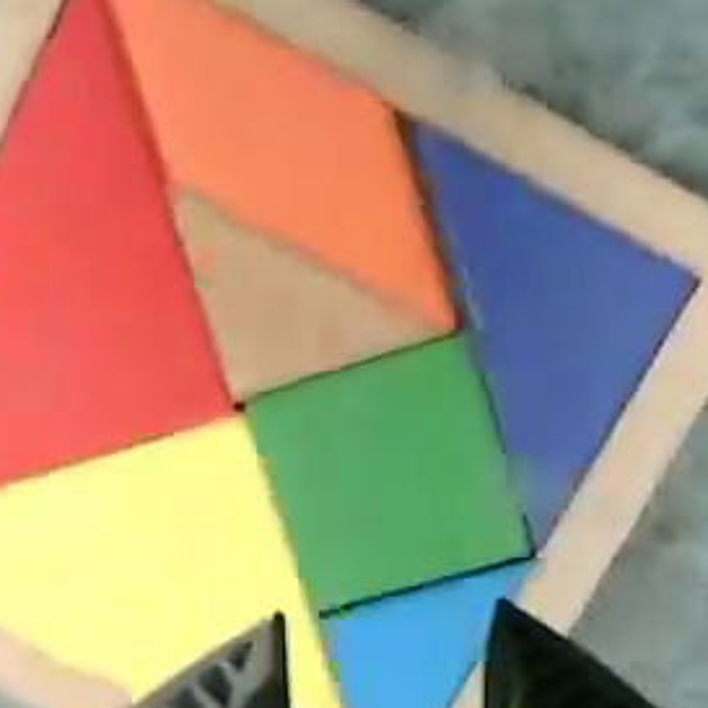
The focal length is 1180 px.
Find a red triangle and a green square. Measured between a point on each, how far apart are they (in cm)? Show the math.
Red triangle: pixel (37, 315), depth: about 16.4 cm
Green square: pixel (385, 470), depth: about 16.7 cm
Offset in the image plane: about 5.3 cm
Depth offset = 16.7 - 16.4 = 0.3 cm
Total distance = sqrt(offset in the image plane^2 + depth offset^2) = sqrt(5.3^2 + 0.3^2) = 5.3 cm
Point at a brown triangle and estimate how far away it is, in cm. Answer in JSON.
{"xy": [281, 315], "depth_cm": 16.3}
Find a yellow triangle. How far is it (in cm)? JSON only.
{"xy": [125, 558], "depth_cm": 17.1}
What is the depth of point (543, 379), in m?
0.17
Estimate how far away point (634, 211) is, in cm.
15.8
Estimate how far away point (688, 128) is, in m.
0.16
